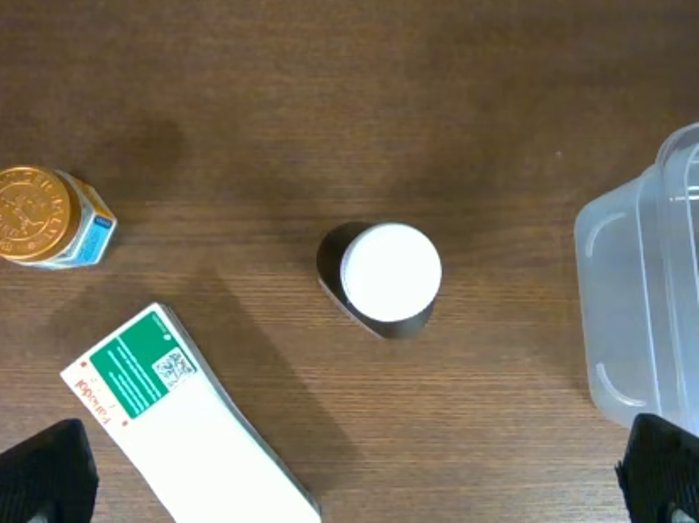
A gripper sweeps horizontally across the image from the left edge to the right edge. Which does it pass first, the white cap at (390, 268) or the gold-lidded jar?
Answer:
The gold-lidded jar
Copying the photo's arrangement of the gold-lidded jar and the white cap at (390, 268) onto a shelf, which side would the gold-lidded jar occupy, left or right?
Answer:
Left
